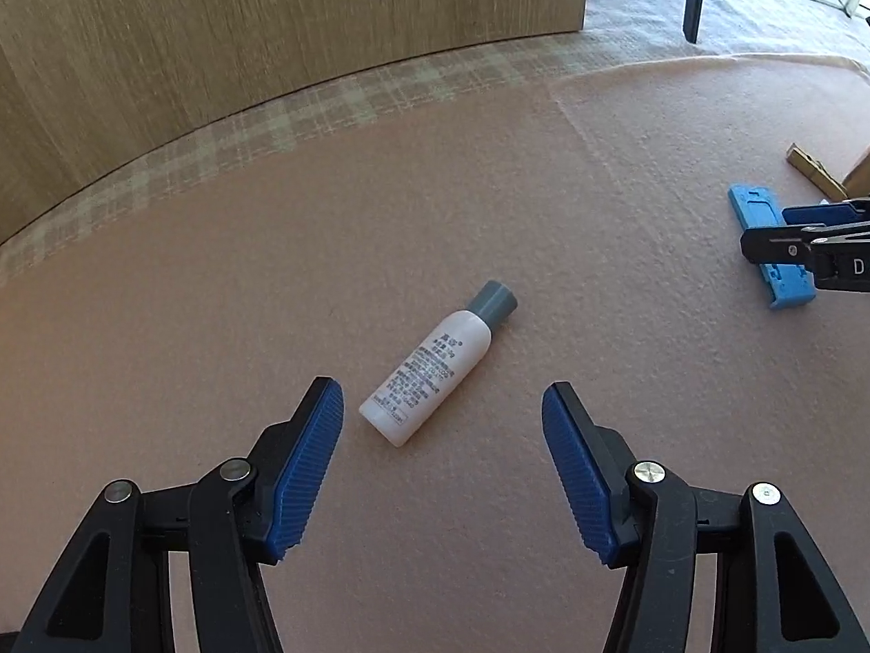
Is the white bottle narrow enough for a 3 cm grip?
Yep.

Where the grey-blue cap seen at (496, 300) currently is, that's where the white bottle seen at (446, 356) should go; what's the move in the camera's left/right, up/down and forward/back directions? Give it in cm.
Right by 2 cm; up by 2 cm; forward by 1 cm.

